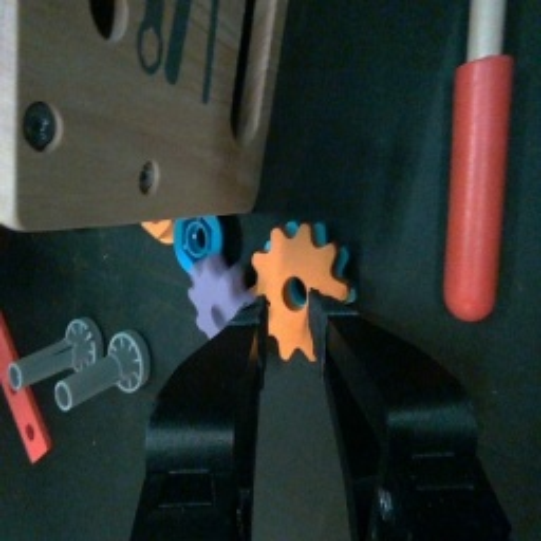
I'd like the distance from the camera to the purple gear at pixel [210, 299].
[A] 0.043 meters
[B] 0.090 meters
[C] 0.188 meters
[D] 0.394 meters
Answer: C
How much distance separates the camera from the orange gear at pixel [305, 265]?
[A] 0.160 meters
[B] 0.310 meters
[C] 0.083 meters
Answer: A
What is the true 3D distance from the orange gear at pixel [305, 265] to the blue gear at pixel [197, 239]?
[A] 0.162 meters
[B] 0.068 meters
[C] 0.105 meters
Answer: B
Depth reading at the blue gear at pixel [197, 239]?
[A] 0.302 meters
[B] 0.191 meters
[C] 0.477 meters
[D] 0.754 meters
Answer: B
